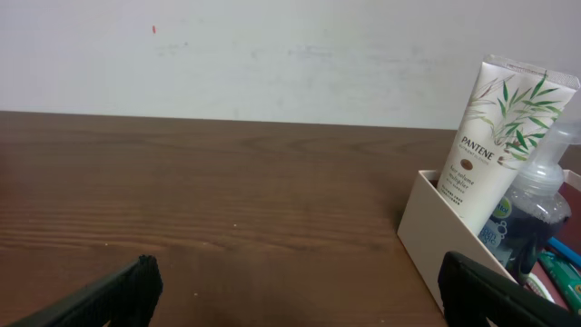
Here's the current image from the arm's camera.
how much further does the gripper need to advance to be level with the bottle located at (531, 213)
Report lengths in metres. 0.143
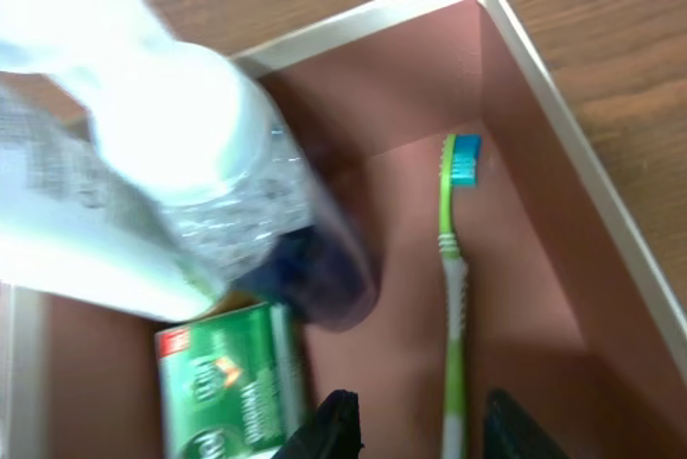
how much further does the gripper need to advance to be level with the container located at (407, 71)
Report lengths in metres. 0.135
